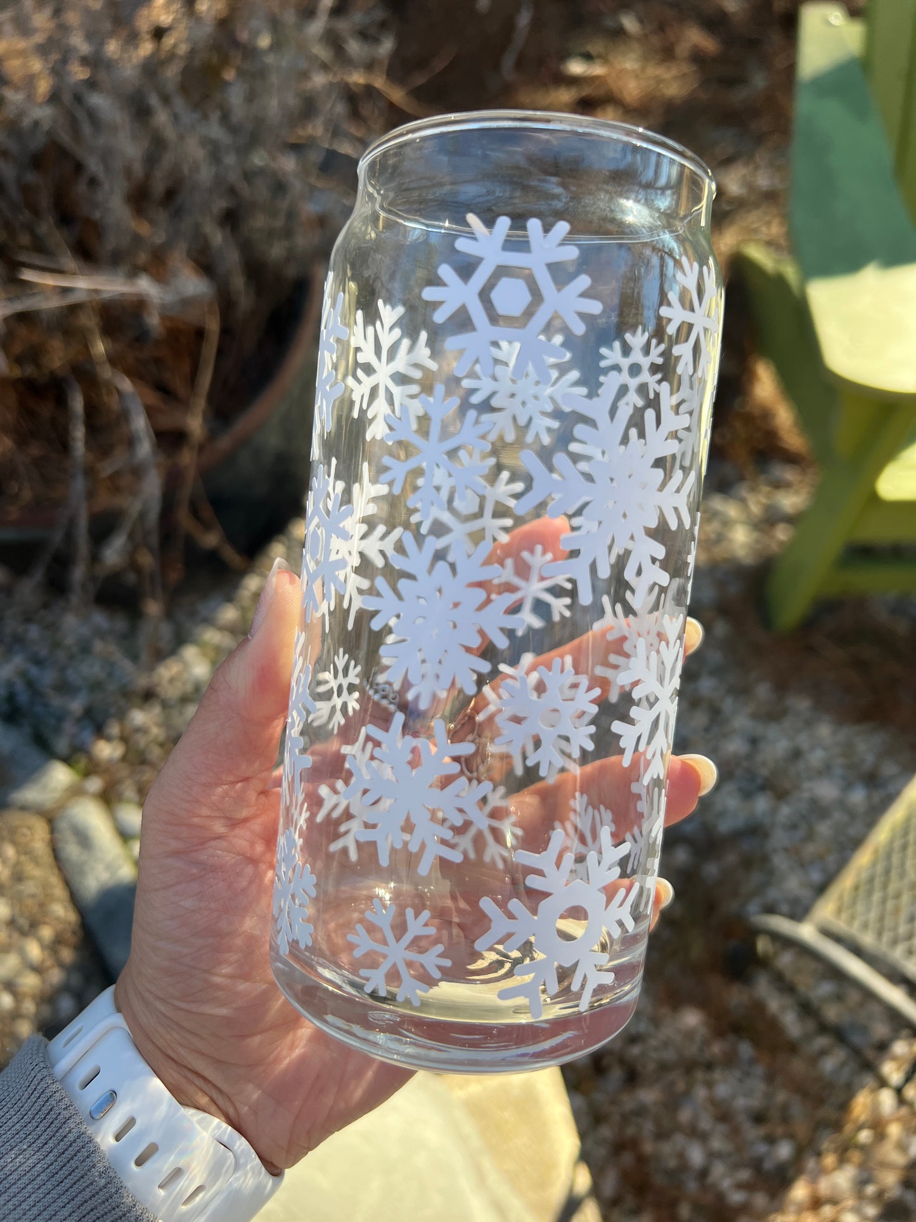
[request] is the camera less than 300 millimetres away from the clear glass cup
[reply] Yes
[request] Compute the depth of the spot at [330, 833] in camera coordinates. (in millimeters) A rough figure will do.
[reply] 269 millimetres
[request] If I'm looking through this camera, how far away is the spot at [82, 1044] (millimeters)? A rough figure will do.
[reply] 306 millimetres
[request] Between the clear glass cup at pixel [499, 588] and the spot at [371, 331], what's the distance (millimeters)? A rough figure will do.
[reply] 47 millimetres
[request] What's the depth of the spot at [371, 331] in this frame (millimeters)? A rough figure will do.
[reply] 259 millimetres
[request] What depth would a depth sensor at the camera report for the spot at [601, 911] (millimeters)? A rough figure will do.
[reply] 262 millimetres
